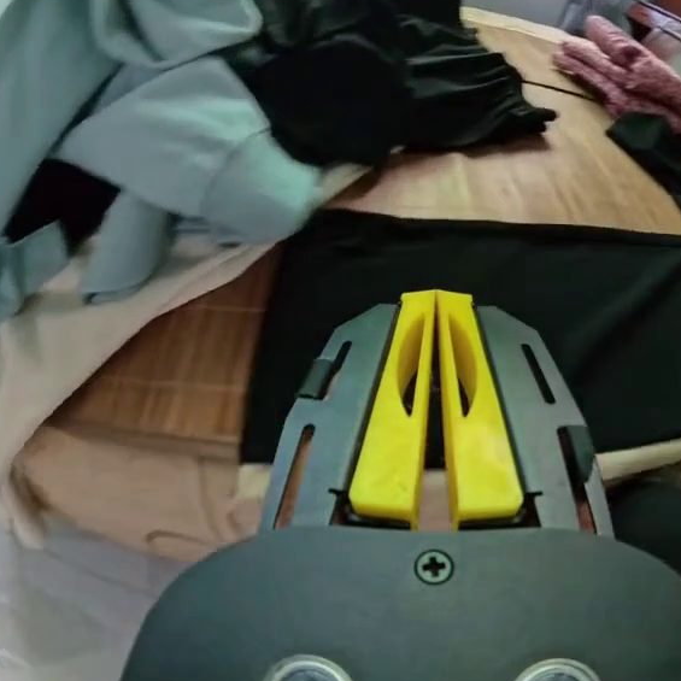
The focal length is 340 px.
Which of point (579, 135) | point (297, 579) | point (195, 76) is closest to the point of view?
point (297, 579)

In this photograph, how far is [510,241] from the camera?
302 mm

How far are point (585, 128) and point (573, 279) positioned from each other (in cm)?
43.2

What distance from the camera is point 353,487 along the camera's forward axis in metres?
0.068

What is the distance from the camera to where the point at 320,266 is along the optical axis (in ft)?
0.966

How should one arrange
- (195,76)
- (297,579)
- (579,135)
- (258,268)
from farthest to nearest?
(579,135)
(258,268)
(195,76)
(297,579)

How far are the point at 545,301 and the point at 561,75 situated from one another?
784 millimetres

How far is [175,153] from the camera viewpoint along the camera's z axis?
0.209 metres

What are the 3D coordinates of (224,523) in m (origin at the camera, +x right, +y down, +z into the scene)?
(-0.095, 0.138, 0.241)

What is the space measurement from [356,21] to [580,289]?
1.284 ft

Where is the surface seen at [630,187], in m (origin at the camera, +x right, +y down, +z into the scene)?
(0.442, -0.237, 0.359)

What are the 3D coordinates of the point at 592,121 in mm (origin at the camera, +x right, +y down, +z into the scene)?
(479, -440, 453)

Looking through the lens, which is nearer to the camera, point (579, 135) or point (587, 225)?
point (587, 225)

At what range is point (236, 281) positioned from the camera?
29.6 cm

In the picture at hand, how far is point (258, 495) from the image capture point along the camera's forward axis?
0.228 meters

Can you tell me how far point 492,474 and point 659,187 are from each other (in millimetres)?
647

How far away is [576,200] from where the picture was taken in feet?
1.118

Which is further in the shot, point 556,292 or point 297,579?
point 556,292

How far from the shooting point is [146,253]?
0.851 ft

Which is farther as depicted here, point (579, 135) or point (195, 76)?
point (579, 135)

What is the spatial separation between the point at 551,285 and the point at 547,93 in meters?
0.566

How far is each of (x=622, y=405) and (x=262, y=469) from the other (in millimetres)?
286

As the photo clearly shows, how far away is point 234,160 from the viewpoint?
8.69 inches
